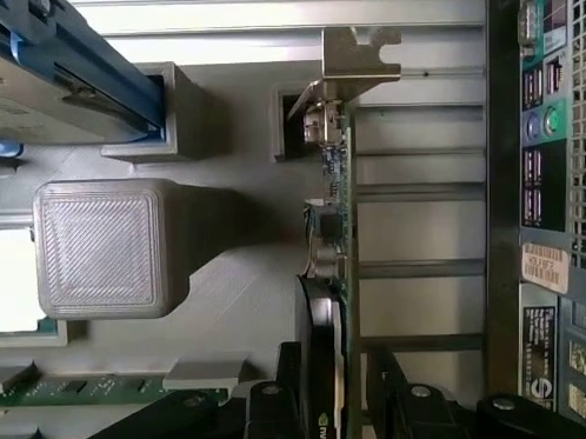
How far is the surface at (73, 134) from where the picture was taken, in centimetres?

Maybe 20.1 cm.

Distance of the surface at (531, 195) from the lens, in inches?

It's about 8.1 in away.

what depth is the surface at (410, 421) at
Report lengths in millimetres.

I'd say 91 mm.

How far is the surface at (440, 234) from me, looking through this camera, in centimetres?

About 23.8 cm.

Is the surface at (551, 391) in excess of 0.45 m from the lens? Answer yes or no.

No.

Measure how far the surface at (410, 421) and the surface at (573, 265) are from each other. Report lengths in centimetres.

Best guess: 12.1 cm.

